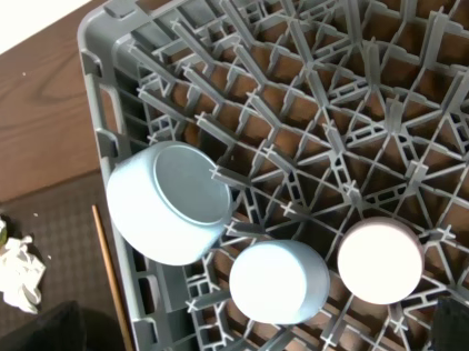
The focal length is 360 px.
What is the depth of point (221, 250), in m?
0.388
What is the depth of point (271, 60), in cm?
39.4
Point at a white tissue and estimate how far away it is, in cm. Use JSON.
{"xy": [16, 272], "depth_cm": 47.3}
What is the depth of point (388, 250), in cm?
24.8
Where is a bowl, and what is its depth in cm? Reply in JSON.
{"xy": [169, 203], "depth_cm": 28.4}
